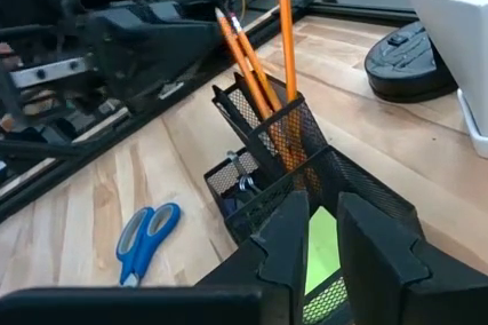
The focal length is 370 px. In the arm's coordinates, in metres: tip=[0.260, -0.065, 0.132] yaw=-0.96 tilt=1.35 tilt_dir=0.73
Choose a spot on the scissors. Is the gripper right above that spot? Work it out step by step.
Scissors: at (151, 224)
Where the gripper would land: below the picture
Error right in the picture ≈ -0.253 m
Error up in the picture ≈ 0.207 m
Picture right, in the arm's axes = (cos(yaw), sin(yaw)) = (cos(-0.96), sin(-0.96)) = (0.574, -0.819)
Picture up, in the arm's axes = (-sin(yaw), cos(yaw)) = (0.819, 0.574)
Move = error right * picture right + error up * picture up = -0.253 * (0.574, -0.819) + 0.207 * (0.819, 0.574) = (0.024, 0.326) m
Target = tip + move = (0.260, -0.065) + (0.024, 0.326) = (0.284, 0.261) m
Length of the move = sqrt(0.024^2 + 0.326^2) = 0.327 m
Lined up (within 0.02 m)? 0.327 >= 0.02, so no
